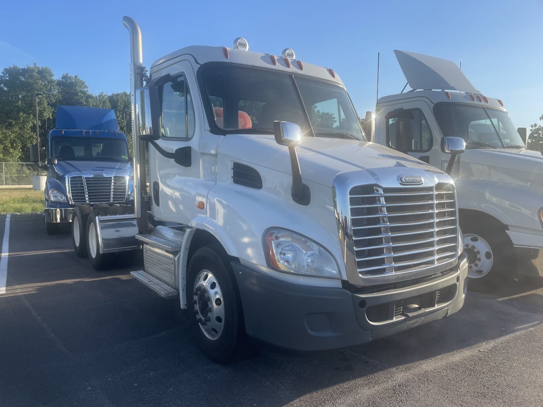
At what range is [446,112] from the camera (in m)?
6.72

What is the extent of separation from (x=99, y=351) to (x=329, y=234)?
260cm

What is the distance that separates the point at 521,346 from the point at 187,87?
4.22m

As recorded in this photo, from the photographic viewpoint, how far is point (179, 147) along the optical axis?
15.3ft

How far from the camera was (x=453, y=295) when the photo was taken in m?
3.74

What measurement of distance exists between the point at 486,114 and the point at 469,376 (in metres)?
4.81

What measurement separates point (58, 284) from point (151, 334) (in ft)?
9.29

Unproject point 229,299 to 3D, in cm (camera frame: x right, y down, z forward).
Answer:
(-34, 78, 354)

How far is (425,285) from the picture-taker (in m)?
3.45

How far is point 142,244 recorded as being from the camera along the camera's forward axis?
19.5 feet

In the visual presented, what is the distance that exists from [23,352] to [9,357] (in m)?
0.12

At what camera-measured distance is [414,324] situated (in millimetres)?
3430

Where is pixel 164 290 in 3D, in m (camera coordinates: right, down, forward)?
(-1.11, 0.90, 4.51)

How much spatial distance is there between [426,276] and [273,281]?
4.22 ft

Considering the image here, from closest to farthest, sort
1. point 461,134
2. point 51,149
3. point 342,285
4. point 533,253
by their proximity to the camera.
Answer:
point 342,285 < point 533,253 < point 461,134 < point 51,149

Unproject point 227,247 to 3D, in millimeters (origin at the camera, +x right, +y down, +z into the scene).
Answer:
(-360, 360, 3553)

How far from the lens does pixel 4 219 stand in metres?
15.1

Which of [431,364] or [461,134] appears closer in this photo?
[431,364]

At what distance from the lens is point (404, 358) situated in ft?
13.0

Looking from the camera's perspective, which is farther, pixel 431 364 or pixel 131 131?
pixel 131 131

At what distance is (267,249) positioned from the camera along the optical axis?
126 inches

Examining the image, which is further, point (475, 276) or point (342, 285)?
point (475, 276)

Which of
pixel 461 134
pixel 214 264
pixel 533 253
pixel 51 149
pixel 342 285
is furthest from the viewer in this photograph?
pixel 51 149
